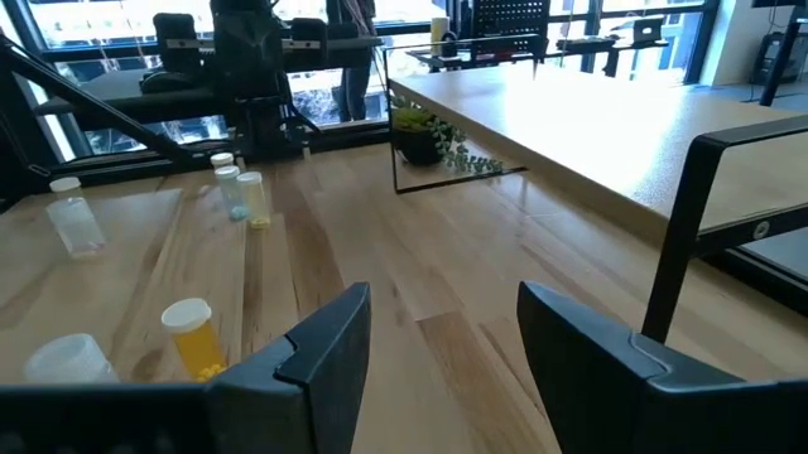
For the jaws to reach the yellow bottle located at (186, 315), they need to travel 14.8 cm left, 8.1 cm down and 11.6 cm forward.
